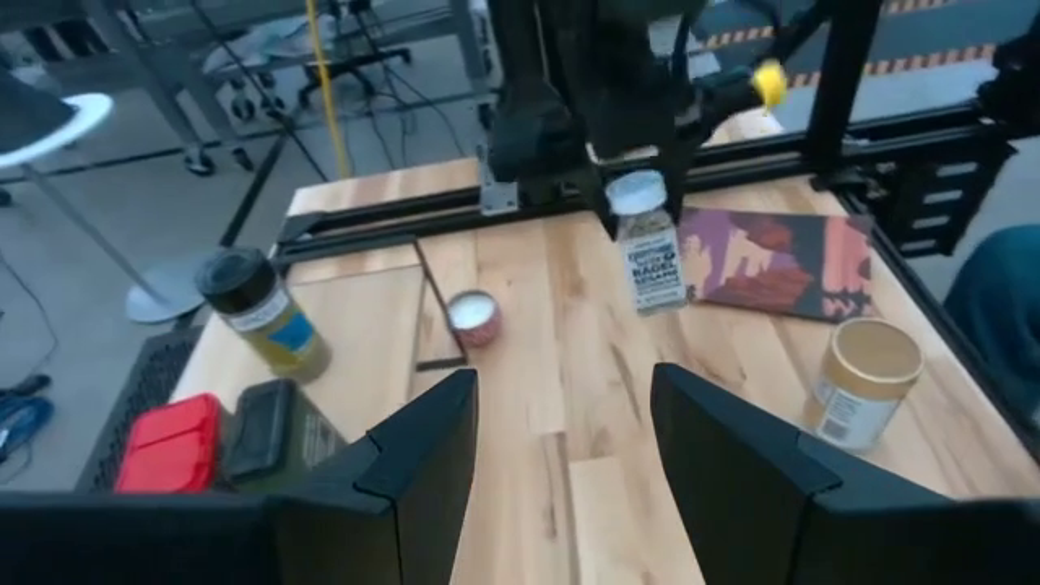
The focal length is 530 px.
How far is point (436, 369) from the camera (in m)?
0.576
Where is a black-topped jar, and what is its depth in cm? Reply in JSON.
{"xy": [239, 283], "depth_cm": 32.6}
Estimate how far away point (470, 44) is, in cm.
232.4
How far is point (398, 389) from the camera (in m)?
0.380
